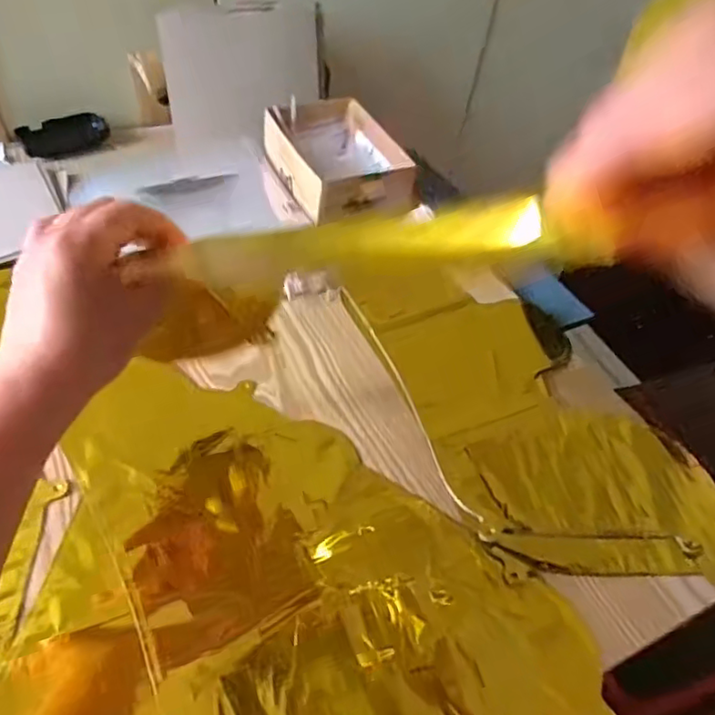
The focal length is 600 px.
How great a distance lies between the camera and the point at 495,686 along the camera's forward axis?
386 millimetres

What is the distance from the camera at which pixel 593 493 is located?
1.597ft

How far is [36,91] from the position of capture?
2.420 feet

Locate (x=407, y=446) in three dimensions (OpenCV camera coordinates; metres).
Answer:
(0.041, 0.074, 0.503)

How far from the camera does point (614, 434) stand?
1.715ft

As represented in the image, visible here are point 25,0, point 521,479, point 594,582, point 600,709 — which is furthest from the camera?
point 25,0

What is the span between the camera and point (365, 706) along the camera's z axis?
1.198ft

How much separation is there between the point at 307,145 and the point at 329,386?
361 millimetres

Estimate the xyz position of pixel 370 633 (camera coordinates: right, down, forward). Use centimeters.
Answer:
(0.8, 18.0, 39.6)

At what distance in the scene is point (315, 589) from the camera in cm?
41.7

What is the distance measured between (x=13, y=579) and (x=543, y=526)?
14.80 inches

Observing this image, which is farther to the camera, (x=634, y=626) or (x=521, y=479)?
(x=521, y=479)

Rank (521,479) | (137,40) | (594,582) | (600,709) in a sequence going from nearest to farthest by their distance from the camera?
1. (600,709)
2. (594,582)
3. (521,479)
4. (137,40)

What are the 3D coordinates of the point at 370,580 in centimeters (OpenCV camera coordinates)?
(0.8, 15.6, 42.5)

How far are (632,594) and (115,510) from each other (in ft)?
1.237

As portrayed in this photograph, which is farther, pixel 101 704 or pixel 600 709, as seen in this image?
pixel 600 709

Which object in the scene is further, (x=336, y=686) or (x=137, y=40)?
(x=137, y=40)

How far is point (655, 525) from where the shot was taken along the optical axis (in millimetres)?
477

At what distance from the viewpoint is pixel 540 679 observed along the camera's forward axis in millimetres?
393

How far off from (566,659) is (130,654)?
0.916 ft

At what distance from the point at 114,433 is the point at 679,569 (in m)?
0.444

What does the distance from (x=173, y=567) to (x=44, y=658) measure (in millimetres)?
90

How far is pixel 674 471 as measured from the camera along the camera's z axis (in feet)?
1.676
